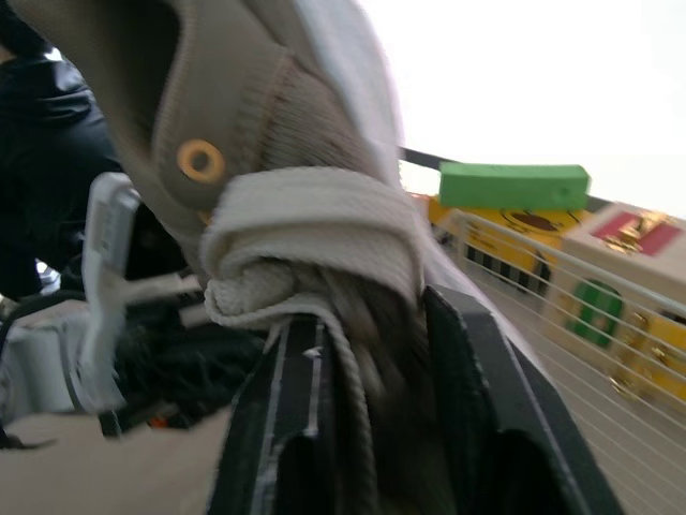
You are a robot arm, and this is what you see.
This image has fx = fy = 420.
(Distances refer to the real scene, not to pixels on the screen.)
1. Report the point-to-point distance between point [185, 62] and point [301, 377].
6.8 cm
2. Does the gap between the lens and point [185, 62] exceed 20 cm? True or false?
False
3. Given point [113, 214] and point [286, 59], return the one closer to the camera.
Point [286, 59]
